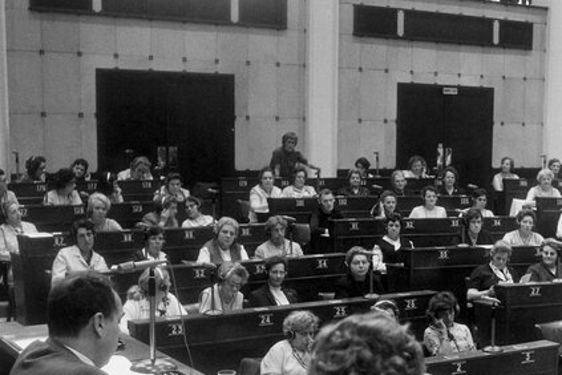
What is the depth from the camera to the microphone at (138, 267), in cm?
429.3
